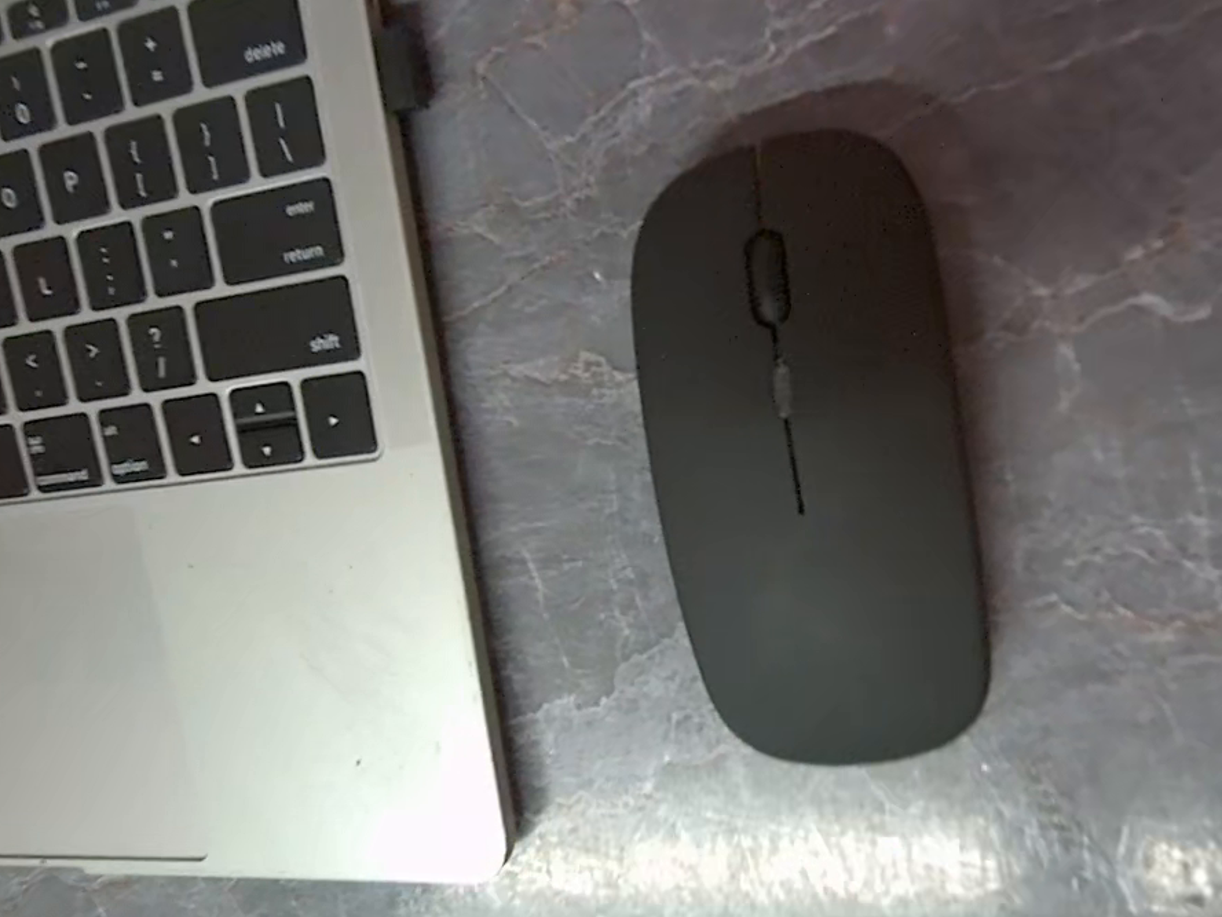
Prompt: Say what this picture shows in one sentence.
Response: A black computer mouse lies beside a silver laptop on a grey marble-patterned surface.

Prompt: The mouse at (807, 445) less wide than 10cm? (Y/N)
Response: Y

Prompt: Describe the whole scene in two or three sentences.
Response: Part of a silver laptop with black keys is on the left, with a small black item at its side edge. To its right is a black wireless-looking mouse with a scroll wheel. Both rest on a grey surface with pale veins, and light reflects brightly near the bottom.

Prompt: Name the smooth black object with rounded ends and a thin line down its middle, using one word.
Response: Mouse

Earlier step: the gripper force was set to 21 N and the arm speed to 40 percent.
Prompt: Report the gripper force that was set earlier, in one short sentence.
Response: The gripper force was set to 21 N.

